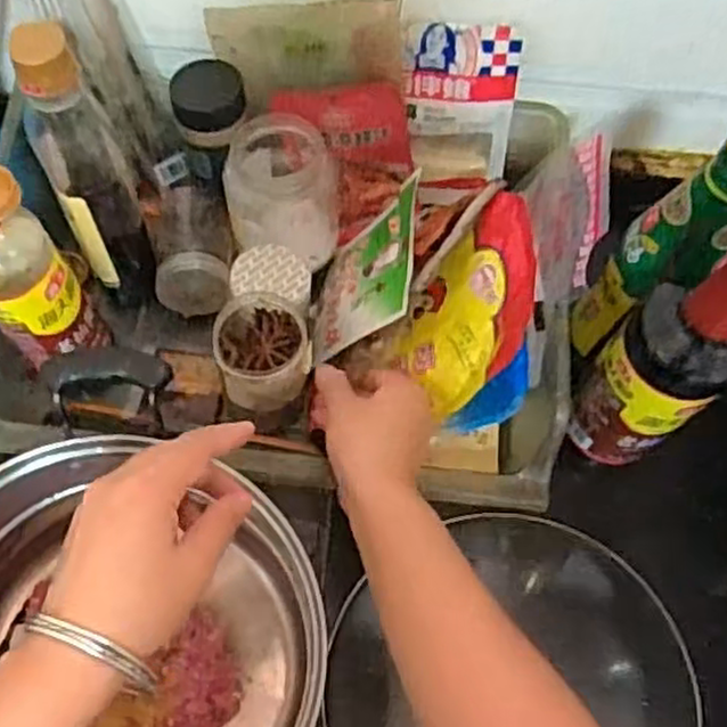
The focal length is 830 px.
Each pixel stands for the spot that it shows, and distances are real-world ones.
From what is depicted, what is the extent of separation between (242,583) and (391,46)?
1.318 feet

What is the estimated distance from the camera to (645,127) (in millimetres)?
702

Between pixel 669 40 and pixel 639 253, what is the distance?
18.7cm

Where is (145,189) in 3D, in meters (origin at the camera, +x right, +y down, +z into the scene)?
(-0.182, -0.144, 0.700)

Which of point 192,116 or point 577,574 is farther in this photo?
point 577,574

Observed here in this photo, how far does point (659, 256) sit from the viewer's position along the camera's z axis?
1.795ft

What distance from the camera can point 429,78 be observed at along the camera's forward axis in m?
0.633

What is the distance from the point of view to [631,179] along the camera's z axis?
0.738m

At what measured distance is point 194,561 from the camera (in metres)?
0.364

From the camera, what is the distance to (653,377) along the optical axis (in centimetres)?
51.4

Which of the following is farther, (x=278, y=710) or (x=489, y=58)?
(x=489, y=58)

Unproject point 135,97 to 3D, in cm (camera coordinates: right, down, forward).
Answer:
(-17.8, -20.5, 65.6)

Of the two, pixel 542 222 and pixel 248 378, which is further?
pixel 542 222

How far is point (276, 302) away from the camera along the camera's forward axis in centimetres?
56.9

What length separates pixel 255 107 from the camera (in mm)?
629

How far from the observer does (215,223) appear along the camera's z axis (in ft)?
2.181

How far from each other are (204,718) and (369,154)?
17.29 inches

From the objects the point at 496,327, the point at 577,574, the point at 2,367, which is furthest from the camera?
the point at 577,574

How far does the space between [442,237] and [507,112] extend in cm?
12.9

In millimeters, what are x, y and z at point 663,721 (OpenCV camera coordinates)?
(216, 259, 593)

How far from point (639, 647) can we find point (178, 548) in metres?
0.408

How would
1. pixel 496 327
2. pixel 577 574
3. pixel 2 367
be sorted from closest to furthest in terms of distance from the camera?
pixel 496 327, pixel 2 367, pixel 577 574

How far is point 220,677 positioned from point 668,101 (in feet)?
1.782
